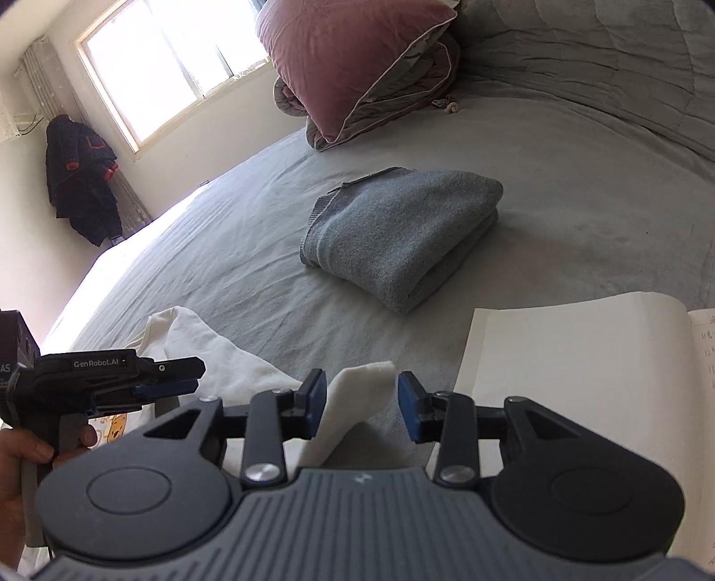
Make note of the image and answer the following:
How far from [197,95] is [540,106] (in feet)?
8.435

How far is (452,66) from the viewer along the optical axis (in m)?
0.702

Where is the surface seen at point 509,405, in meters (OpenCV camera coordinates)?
(0.043, 0.031, 0.085)

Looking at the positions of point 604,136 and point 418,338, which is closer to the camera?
point 418,338

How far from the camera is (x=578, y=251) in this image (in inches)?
9.21

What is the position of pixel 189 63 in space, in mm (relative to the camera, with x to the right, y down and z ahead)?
(-1351, -1837, 1875)

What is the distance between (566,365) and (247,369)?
0.273m

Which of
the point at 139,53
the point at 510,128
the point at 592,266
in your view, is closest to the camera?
the point at 592,266

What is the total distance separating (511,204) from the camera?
1.047ft

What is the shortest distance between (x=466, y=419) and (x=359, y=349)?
0.636ft

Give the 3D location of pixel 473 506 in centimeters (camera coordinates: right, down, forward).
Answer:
(2.0, 3.6, 4.7)

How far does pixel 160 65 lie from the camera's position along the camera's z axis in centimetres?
179.6

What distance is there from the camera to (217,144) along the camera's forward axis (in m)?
2.204

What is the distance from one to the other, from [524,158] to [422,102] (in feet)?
1.664

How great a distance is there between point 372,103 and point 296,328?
27.51 inches

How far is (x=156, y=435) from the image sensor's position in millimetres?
68

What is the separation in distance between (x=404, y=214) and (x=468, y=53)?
2.356 ft

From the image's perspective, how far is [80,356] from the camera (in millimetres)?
165

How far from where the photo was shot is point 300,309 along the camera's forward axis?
0.346m

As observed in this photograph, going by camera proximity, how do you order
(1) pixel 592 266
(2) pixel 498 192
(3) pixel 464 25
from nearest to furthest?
(1) pixel 592 266, (2) pixel 498 192, (3) pixel 464 25

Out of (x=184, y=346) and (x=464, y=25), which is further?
(x=464, y=25)

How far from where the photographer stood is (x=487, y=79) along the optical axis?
0.649 metres

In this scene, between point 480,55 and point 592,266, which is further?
point 480,55
